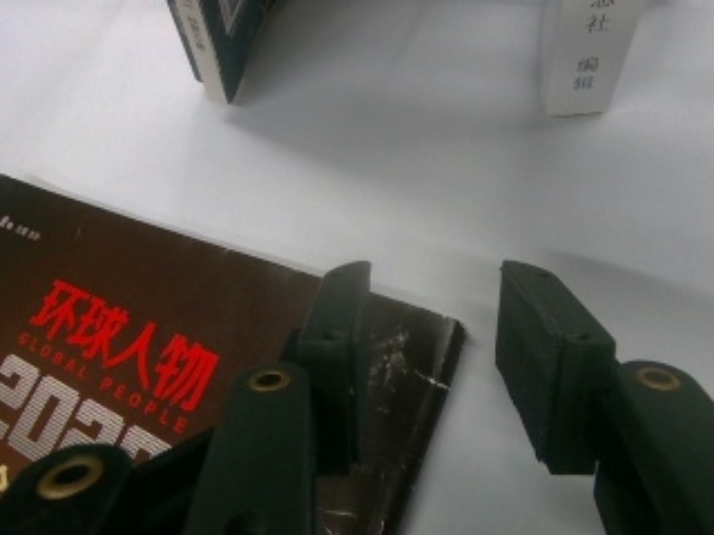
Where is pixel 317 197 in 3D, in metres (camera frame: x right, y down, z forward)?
(-0.012, -0.022, 0.152)

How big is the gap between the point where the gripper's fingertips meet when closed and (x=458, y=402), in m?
0.026

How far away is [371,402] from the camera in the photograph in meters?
0.118

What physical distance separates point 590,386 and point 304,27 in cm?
16.7

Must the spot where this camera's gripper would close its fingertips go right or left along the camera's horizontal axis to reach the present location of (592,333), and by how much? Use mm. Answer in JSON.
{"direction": "right", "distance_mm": 17}

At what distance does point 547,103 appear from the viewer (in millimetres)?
127

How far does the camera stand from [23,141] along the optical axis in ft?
0.729

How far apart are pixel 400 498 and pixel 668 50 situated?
138 millimetres

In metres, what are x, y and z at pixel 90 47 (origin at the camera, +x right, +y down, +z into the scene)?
(-0.123, -0.102, 0.234)

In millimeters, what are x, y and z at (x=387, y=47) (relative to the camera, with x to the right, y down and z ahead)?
(11, -75, 166)

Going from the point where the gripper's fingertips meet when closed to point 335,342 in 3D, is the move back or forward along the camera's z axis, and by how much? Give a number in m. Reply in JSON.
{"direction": "back", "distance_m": 0.040}

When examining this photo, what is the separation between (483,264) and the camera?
0.125m

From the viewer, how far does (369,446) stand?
11.4 centimetres

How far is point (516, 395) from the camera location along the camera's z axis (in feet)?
0.275

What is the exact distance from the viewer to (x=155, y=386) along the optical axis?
0.142 m

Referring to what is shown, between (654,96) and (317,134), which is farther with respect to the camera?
(317,134)

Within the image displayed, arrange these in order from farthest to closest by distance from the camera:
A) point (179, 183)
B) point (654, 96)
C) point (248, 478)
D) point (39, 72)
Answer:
point (39, 72) > point (179, 183) > point (654, 96) > point (248, 478)

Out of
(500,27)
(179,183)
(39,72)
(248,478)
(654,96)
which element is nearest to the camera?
(248,478)

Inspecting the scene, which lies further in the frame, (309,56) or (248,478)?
(309,56)

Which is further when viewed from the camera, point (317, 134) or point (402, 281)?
point (317, 134)

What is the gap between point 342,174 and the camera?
0.152 meters

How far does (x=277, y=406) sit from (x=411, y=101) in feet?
0.386

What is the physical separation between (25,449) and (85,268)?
5.8 cm

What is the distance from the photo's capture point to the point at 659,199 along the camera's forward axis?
0.375 ft

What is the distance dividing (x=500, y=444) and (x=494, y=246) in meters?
0.049

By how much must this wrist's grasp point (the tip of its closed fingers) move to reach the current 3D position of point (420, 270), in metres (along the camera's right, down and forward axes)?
(0.000, -0.006, 0.019)

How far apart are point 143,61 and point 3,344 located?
0.126m
